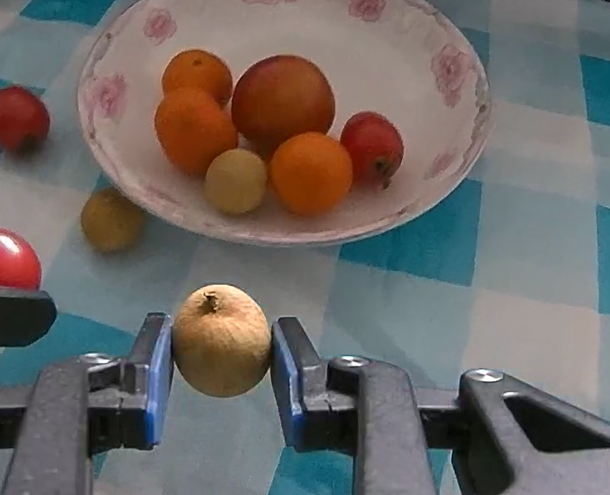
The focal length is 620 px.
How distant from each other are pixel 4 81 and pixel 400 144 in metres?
0.214

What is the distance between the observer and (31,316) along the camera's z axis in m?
0.160

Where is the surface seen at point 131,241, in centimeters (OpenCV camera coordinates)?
(-6.9, -0.2, 24.2)

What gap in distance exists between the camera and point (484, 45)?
33.0 cm

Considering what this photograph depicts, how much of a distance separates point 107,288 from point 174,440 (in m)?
0.069

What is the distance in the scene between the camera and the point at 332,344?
9.03 inches

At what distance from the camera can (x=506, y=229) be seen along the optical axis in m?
0.261

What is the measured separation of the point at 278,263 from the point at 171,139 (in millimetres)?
66

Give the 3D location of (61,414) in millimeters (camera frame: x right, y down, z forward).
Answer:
(-32, 24, 78)

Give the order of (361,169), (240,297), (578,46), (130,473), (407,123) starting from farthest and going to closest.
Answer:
(578,46), (407,123), (361,169), (130,473), (240,297)

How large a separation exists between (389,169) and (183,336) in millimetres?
134

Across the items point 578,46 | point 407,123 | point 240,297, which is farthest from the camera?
point 578,46

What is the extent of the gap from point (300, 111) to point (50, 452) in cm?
19.4

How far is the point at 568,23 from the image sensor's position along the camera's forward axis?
1.115 ft

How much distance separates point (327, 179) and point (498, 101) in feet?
0.422

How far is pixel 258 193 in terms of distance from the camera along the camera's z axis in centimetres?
23.4

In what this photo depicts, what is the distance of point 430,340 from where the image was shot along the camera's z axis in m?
0.231

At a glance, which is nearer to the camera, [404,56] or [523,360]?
[523,360]

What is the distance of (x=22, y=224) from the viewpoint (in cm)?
25.0

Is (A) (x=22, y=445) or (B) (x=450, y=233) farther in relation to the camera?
(B) (x=450, y=233)

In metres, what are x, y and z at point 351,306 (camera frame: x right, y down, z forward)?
(0.018, 0.023, 0.239)

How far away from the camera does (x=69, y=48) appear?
0.317m

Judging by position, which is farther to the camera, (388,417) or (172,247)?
(172,247)
